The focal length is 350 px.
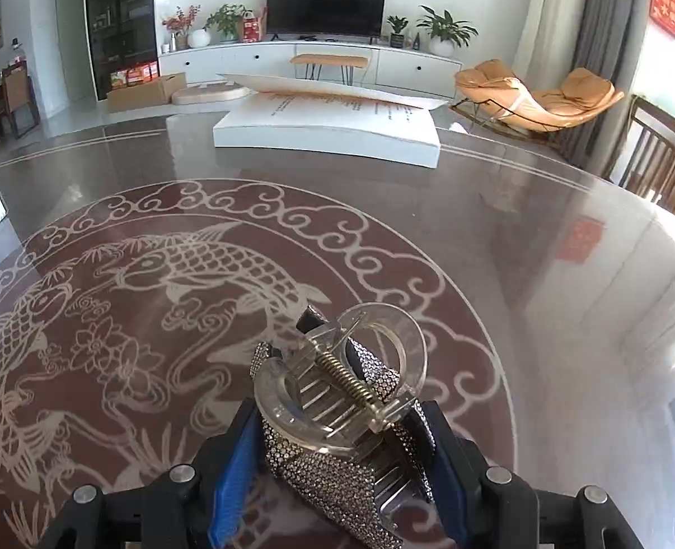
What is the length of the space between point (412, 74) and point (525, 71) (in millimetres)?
859

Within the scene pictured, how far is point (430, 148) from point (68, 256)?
0.28 metres

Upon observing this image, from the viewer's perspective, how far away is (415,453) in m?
0.09

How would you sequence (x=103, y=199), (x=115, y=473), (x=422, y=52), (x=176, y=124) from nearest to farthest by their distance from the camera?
(x=115, y=473) < (x=103, y=199) < (x=176, y=124) < (x=422, y=52)

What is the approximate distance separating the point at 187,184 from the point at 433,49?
2635mm

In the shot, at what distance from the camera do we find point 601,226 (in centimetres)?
25.1

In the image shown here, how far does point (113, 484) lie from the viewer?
87 millimetres

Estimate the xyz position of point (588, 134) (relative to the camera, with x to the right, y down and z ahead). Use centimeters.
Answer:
(164.3, -100.0, 170.6)

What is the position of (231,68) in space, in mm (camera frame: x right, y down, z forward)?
(-824, -1668, 2299)

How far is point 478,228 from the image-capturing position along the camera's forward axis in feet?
0.70

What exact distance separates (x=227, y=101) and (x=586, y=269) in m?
2.50

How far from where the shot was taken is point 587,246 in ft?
0.72

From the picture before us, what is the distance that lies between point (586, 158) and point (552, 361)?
2.48 m

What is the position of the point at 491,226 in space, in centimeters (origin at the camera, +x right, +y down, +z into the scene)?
(10.4, -3.5, 21.8)

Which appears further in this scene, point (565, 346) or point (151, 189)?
point (151, 189)

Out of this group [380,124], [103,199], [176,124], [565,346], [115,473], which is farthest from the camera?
[176,124]

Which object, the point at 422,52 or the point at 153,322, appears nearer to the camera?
the point at 153,322

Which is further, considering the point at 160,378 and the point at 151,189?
the point at 151,189

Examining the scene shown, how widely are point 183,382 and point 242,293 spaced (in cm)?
5.2

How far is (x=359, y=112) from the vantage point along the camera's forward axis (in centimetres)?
29.2

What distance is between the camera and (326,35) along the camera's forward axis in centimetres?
222.0

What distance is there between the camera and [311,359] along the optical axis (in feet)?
0.35

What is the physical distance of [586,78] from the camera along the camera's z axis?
1407 mm
